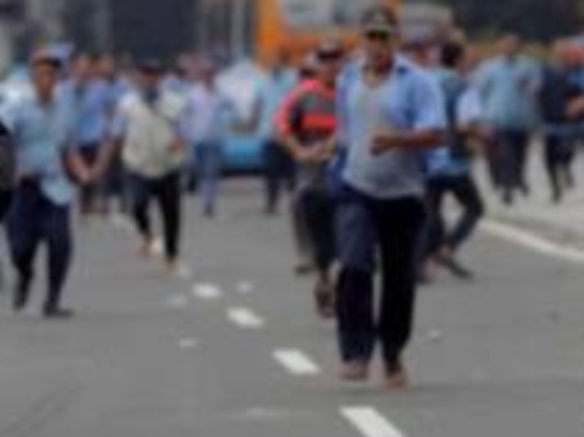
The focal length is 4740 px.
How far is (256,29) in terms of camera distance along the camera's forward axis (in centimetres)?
7244

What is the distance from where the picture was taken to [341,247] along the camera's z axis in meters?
21.1

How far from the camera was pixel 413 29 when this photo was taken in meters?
74.5

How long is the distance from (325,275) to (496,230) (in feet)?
47.9

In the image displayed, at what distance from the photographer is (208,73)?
50.7 m

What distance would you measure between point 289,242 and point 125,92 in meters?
1.94

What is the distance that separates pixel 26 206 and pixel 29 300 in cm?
214

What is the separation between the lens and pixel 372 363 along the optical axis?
2308 cm

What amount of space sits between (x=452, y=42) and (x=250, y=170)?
80.5 ft

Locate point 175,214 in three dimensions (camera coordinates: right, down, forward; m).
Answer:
(-0.85, -0.03, 34.84)

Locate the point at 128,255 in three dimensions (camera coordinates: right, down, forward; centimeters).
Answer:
(-132, 30, 3817)

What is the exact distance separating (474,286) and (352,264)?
10168 mm

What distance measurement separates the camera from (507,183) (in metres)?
46.8

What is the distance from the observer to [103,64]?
139 feet

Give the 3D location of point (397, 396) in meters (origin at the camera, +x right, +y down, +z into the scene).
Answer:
(0.46, 0.79, 20.87)

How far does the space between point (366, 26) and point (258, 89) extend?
1156 inches

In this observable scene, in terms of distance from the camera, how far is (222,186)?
61263mm

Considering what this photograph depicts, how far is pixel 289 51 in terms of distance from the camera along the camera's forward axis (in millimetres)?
70444
